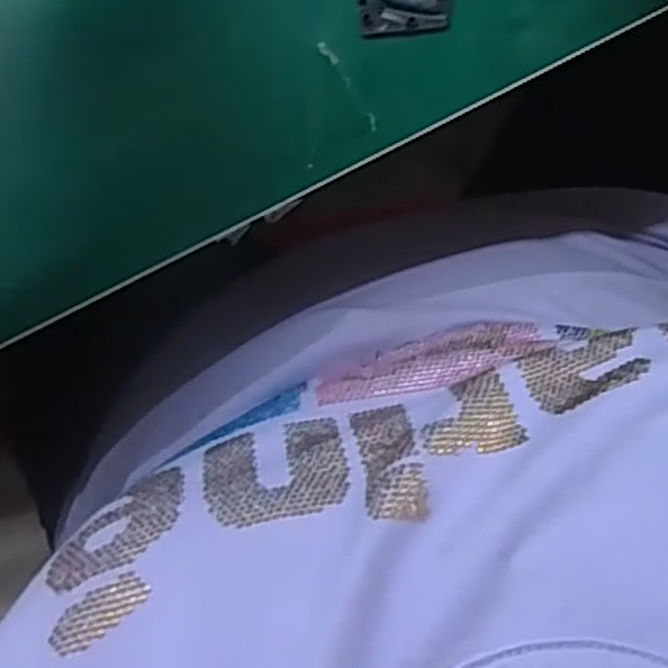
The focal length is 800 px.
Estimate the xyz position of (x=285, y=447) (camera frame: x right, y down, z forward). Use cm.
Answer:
(-1.4, 3.3, 25.4)

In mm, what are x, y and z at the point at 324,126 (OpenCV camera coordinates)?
(-3, -78, 292)

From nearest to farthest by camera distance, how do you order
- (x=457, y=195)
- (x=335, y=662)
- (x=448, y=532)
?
(x=335, y=662) → (x=448, y=532) → (x=457, y=195)

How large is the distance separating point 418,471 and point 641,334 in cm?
8.1

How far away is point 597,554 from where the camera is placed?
198 millimetres

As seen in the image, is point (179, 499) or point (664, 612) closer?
point (664, 612)

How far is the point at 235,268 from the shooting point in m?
0.493

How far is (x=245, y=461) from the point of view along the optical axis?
250mm

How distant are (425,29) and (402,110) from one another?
31 mm

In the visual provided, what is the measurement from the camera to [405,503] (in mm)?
212

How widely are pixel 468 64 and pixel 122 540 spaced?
0.644 ft

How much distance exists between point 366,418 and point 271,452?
3.2cm

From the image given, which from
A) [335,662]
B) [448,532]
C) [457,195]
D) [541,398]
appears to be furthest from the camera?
[457,195]

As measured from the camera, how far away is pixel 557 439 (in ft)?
0.712

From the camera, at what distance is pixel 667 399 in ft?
0.705

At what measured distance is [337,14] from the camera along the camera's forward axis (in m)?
0.283

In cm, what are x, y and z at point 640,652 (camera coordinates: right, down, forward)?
(7.1, 7.2, 18.8)

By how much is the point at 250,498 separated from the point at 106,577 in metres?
0.041

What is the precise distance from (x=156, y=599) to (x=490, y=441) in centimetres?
9.6

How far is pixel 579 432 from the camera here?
0.709 ft

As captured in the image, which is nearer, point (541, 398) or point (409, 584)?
point (409, 584)

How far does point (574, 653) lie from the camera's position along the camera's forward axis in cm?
19.2

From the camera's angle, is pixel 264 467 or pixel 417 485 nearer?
pixel 417 485
